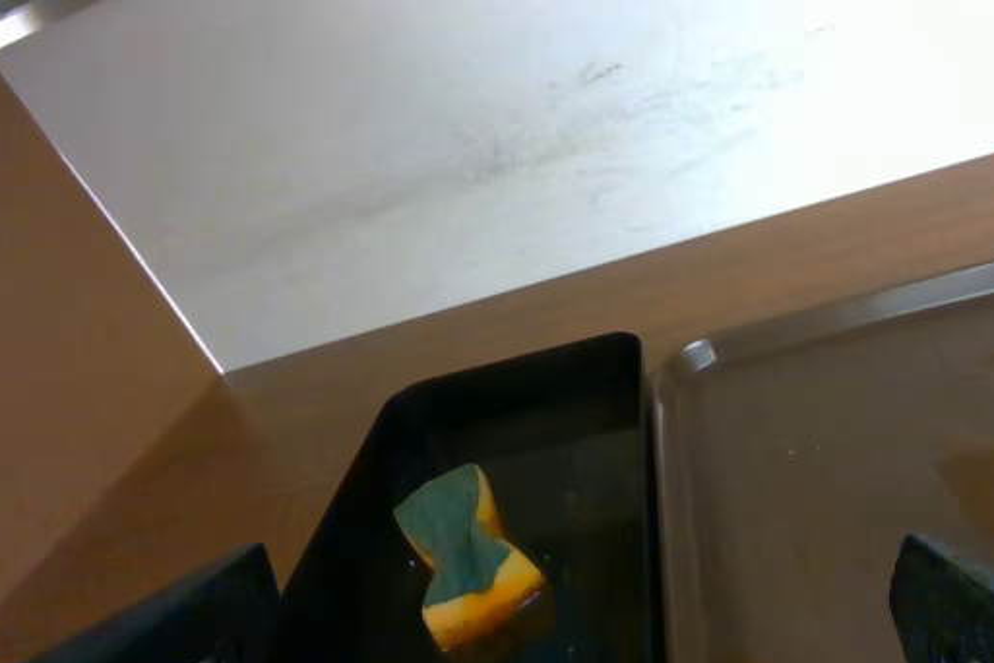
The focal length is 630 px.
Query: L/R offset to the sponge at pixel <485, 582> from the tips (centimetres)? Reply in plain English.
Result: Laterally, the sponge at pixel <485, 582> lies away from the gripper tips by 4.8 centimetres left.
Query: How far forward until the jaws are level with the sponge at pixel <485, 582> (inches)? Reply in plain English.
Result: Moving straight along its axis, the tool tip reaches the level of the sponge at pixel <485, 582> after 5.6 inches.
